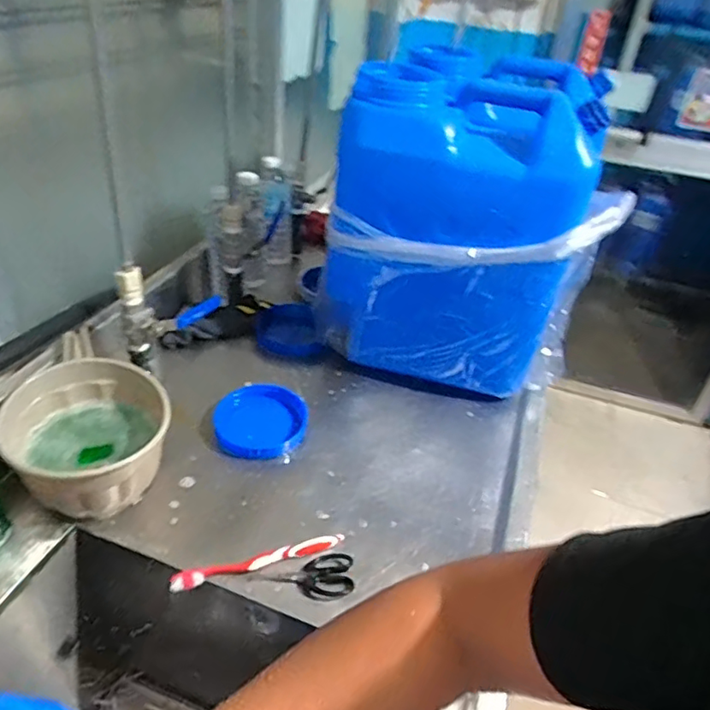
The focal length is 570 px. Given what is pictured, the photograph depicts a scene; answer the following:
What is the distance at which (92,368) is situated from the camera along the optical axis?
69.7cm

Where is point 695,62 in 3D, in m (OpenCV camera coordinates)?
(1.005, -0.861, 1.671)

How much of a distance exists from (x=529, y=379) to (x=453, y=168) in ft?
1.130

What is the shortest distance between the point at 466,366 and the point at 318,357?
23.0 centimetres

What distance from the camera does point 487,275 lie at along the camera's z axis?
2.359ft

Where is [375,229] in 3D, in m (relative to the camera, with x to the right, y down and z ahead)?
(0.026, -0.161, 0.728)

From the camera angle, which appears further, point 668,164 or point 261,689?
point 668,164

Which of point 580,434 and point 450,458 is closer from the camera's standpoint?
point 450,458

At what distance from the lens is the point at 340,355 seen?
0.879 metres

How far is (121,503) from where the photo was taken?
0.632m

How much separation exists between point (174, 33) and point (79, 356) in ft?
2.789

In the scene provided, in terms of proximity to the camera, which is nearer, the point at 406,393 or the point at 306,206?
the point at 406,393

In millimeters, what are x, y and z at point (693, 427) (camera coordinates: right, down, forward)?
(1170, 250, 1961)

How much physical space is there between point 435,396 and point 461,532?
23.7 cm

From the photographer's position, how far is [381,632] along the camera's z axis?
33.5 cm

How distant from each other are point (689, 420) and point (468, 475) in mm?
1682

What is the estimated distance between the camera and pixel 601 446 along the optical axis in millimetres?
1951

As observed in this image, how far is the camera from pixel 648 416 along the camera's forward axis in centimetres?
205.4

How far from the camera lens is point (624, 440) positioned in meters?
1.968

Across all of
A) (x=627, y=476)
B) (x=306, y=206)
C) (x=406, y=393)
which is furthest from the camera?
(x=627, y=476)

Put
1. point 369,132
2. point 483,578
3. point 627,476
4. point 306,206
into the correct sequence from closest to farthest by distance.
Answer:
point 483,578, point 369,132, point 306,206, point 627,476

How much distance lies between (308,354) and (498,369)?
0.956 ft

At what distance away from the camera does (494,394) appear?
33.47 inches
